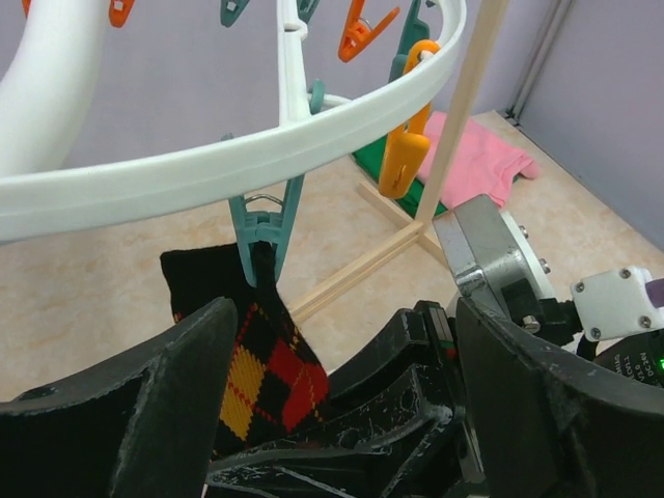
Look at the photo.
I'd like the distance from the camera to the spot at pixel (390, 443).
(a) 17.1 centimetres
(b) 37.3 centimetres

(a) 17.1 centimetres

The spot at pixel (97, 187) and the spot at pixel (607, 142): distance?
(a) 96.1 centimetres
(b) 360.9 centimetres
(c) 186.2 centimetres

(a) 96.1 centimetres

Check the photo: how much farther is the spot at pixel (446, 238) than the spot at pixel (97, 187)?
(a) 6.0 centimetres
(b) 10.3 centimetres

(a) 6.0 centimetres

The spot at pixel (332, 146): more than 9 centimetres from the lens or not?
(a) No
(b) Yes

(b) Yes

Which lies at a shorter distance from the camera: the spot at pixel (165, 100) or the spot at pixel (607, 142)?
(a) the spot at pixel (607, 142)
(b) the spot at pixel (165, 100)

(b) the spot at pixel (165, 100)

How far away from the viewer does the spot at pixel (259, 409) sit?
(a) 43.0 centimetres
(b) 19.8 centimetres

(b) 19.8 centimetres

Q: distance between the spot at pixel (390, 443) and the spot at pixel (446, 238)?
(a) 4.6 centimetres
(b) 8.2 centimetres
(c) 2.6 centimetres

(b) 8.2 centimetres

